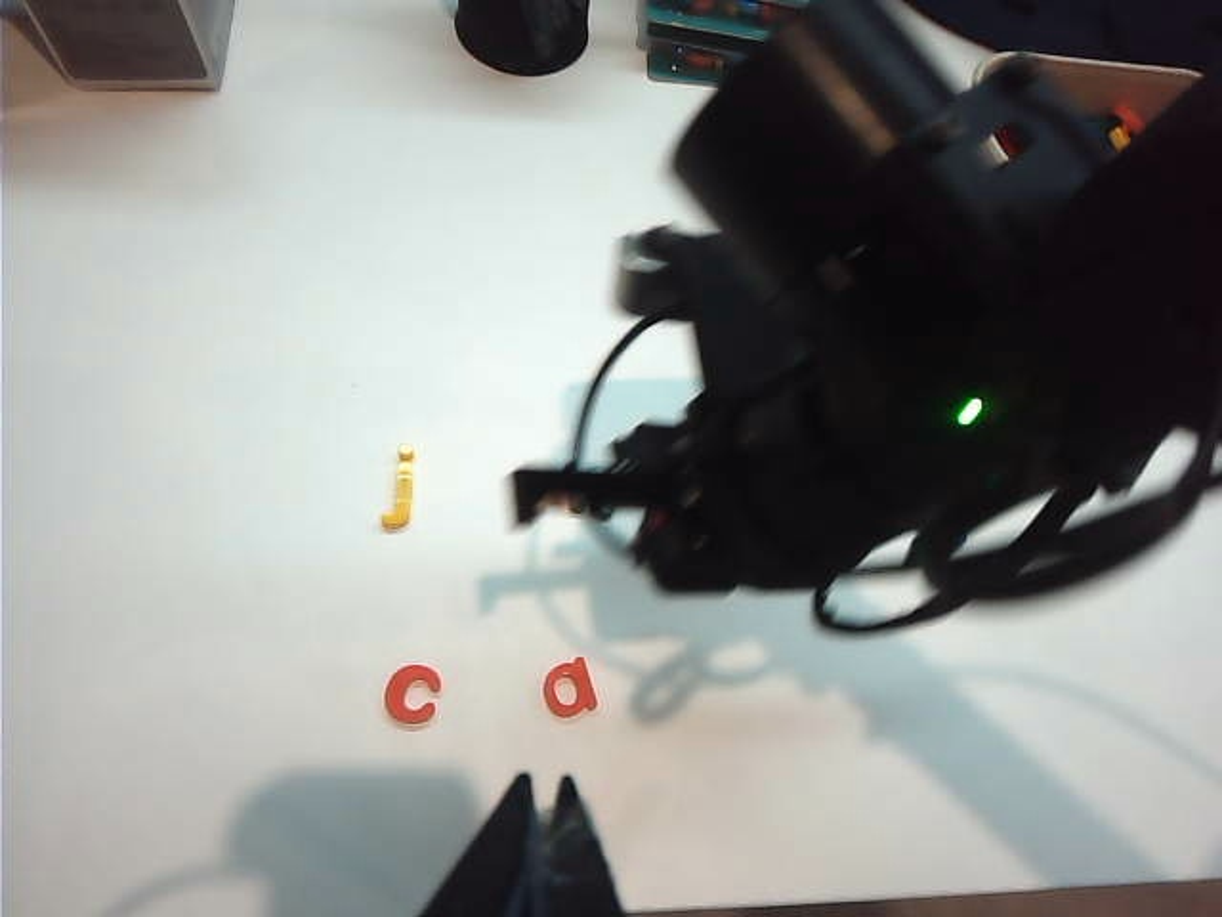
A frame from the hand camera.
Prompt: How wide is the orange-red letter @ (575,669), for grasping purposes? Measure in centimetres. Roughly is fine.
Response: 2 cm

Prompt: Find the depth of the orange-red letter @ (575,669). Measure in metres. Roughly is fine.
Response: 0.38 m

